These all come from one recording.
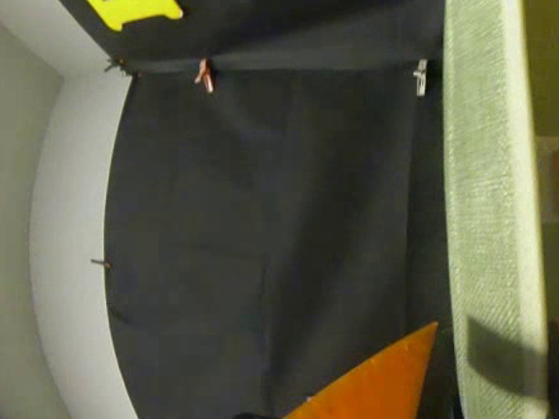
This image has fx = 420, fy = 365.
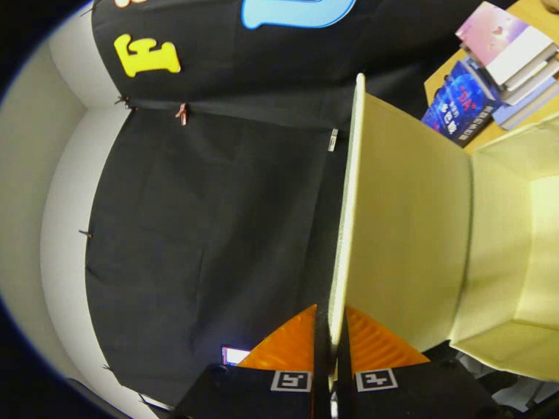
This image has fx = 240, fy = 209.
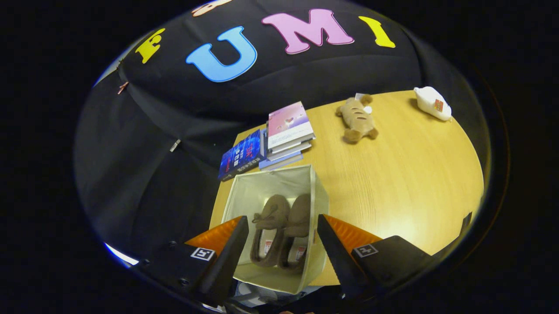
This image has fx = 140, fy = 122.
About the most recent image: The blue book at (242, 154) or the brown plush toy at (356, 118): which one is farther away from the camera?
The blue book is the farther one.
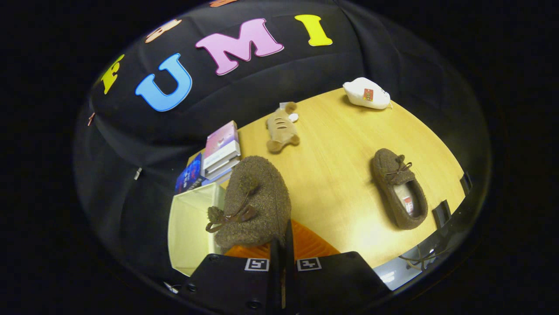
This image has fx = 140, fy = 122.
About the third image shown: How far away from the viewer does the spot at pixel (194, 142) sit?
Close to 84.3 centimetres.
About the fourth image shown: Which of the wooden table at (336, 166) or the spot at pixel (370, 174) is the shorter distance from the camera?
the spot at pixel (370, 174)
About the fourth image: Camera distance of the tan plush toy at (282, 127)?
It's 49.6 centimetres away.
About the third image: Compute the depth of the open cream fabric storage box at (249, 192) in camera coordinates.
36.3 centimetres, roughly.
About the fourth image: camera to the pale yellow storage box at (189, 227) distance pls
That's 32.0 centimetres.
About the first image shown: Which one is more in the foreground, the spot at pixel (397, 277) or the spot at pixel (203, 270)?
The spot at pixel (397, 277), by the look of it.
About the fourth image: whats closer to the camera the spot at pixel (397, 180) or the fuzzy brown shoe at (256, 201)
Looks like the fuzzy brown shoe at (256, 201).
